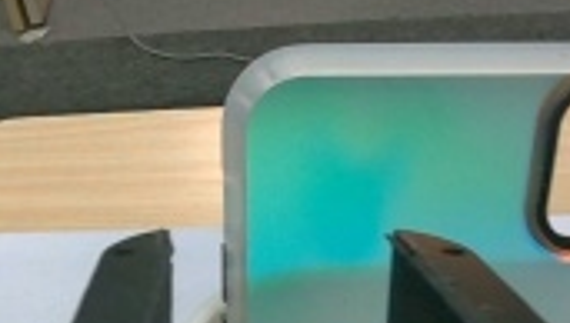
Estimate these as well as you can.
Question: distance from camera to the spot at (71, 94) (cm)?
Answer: About 137.5 cm

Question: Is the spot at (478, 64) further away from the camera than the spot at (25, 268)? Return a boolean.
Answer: False

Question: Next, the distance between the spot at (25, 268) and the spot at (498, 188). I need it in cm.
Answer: About 18.6 cm

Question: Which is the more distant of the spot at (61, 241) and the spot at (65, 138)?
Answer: The spot at (65, 138)

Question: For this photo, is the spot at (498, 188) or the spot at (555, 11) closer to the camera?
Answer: The spot at (498, 188)

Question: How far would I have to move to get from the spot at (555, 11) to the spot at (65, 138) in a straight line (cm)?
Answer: About 141.4 cm

